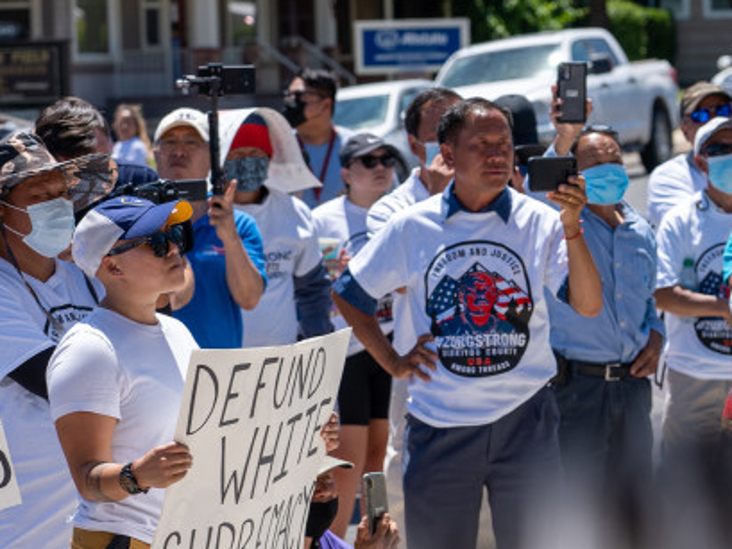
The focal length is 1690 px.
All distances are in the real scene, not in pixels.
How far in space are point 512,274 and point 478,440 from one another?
0.58m

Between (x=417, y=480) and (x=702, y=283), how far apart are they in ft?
6.22

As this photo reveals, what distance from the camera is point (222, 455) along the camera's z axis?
395 centimetres

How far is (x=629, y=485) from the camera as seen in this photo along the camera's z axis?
1.87 m

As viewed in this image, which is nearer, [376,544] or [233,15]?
[376,544]

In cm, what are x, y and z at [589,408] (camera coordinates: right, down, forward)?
(88, 53, 669)

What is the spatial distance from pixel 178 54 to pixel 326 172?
23097 millimetres

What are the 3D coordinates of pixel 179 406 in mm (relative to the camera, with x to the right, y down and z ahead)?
(-433, 309, 3914)

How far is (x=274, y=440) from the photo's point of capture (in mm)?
4131

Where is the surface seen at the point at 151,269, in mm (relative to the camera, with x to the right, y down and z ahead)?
(-530, -13, 4142)

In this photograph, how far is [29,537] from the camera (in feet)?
15.2

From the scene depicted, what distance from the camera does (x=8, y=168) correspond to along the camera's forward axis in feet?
15.9

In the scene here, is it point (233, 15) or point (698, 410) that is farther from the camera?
point (233, 15)

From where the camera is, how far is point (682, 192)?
794 centimetres

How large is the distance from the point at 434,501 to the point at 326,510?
138cm

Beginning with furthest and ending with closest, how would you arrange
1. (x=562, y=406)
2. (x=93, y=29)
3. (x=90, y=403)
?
(x=93, y=29) → (x=562, y=406) → (x=90, y=403)

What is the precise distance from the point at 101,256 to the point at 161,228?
0.54 feet

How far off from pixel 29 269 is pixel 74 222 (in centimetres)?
19

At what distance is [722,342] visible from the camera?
23.4 ft

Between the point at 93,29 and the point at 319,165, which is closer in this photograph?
the point at 319,165

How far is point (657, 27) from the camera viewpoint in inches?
1845

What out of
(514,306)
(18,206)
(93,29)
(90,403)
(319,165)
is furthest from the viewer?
(93,29)

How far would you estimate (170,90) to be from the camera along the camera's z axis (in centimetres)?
3219
